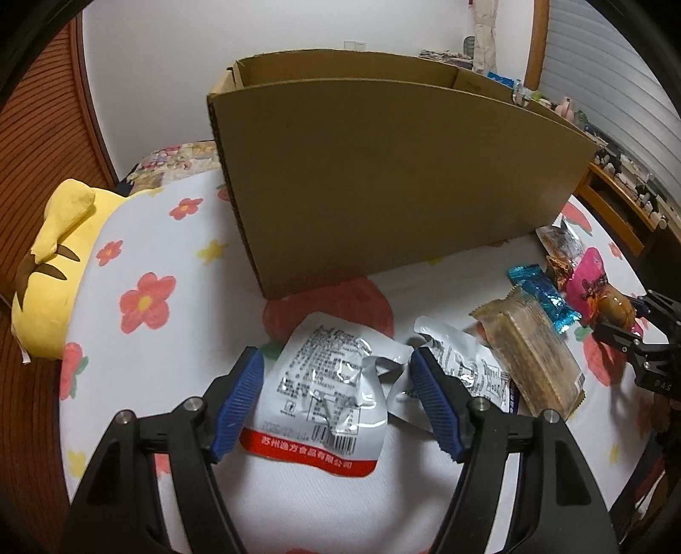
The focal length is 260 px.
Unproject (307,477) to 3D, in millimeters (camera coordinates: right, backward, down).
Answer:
(-15, -98, 92)

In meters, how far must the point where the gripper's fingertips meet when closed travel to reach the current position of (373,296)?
0.047

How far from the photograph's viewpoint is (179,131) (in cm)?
139.3

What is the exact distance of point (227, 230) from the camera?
0.197m

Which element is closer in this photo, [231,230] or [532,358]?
[532,358]

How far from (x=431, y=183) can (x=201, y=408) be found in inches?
5.40

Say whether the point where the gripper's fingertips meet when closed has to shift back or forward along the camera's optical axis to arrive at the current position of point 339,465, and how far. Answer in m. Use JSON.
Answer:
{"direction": "back", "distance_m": 0.029}

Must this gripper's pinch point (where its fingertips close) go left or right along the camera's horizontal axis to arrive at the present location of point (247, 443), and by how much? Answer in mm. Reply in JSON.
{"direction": "left", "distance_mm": 44}

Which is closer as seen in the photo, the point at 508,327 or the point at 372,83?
the point at 372,83

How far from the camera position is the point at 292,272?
14.5 centimetres

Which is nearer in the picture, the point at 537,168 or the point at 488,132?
the point at 488,132

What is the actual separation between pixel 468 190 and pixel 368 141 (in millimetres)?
74

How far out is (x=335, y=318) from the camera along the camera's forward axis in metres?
0.149

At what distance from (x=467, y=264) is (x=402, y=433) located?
0.131 m

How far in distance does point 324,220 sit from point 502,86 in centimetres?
30.3

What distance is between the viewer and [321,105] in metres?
0.074

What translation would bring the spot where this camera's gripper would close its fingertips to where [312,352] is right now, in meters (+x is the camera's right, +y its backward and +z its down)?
(-0.013, -0.001, 0.001)

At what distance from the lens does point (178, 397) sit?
0.382 feet

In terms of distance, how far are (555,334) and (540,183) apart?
112 mm

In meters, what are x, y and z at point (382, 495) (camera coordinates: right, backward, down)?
(0.021, -0.093, 0.101)

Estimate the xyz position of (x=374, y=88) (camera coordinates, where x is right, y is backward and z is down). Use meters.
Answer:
(0.013, -0.072, -0.068)

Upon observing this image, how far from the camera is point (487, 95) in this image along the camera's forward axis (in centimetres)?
22.7

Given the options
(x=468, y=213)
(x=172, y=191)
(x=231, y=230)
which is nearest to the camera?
(x=468, y=213)

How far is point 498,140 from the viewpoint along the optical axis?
0.103m

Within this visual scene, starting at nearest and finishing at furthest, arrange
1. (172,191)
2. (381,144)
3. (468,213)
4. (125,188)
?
1. (381,144)
2. (468,213)
3. (172,191)
4. (125,188)

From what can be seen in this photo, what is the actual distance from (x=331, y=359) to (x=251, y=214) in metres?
0.078

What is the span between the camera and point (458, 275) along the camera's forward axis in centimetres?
17.5
